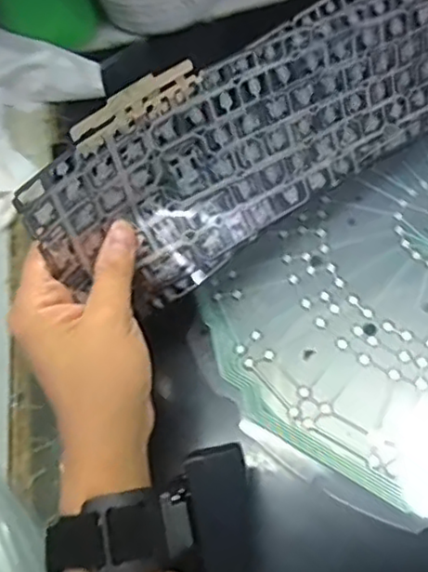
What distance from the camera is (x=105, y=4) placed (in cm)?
52.8

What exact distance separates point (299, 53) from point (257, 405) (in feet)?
0.67

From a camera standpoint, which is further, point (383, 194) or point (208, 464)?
point (383, 194)

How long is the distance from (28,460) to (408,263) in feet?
0.87

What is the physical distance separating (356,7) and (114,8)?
263 mm

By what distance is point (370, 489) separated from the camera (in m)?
0.35

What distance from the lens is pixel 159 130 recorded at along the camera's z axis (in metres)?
0.33

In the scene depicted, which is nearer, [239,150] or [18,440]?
[239,150]

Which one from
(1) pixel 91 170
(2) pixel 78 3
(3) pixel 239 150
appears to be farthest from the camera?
(2) pixel 78 3

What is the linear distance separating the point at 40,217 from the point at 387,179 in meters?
0.25

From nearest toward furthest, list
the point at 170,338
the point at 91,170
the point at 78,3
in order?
the point at 91,170 → the point at 170,338 → the point at 78,3

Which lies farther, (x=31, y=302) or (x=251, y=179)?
(x=251, y=179)

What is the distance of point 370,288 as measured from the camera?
40.0cm

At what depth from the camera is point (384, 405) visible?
1.209 feet

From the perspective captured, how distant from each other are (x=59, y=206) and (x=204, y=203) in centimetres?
8.9

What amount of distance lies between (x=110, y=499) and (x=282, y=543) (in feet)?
0.33

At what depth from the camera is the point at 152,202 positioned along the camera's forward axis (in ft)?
1.15

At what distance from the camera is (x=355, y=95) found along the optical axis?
372 mm

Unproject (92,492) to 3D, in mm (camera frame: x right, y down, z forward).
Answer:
(-54, 92, 302)

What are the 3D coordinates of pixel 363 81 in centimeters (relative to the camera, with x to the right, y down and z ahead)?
(9.2, -12.5, 36.9)

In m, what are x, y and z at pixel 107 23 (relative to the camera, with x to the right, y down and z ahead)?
(-0.096, -0.235, 0.548)

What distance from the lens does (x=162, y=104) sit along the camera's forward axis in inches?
12.55

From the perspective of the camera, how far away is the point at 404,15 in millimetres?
351
